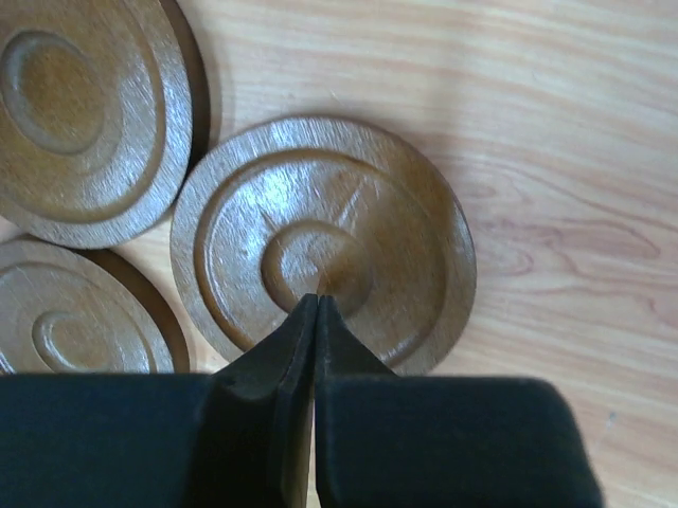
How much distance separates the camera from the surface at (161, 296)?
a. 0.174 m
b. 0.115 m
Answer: a.
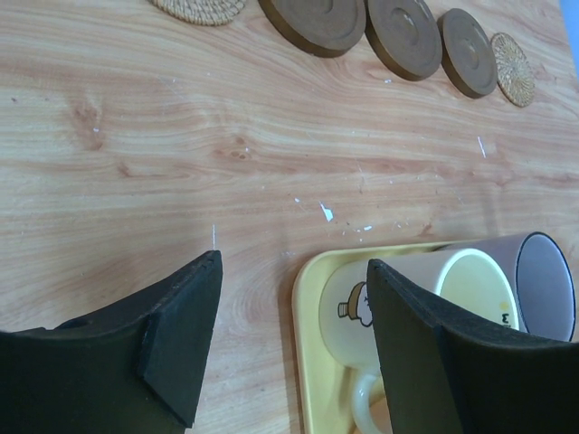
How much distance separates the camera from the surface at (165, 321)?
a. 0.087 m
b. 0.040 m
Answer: a.
